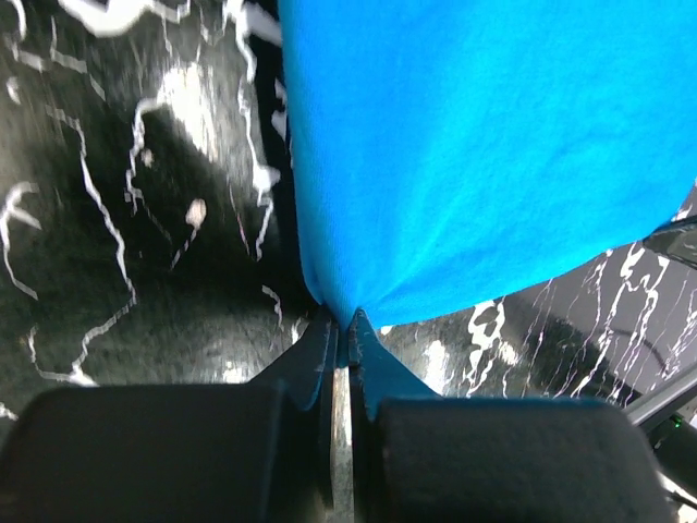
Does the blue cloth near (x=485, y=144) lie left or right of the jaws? Right
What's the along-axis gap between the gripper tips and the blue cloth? Roughly 36 mm
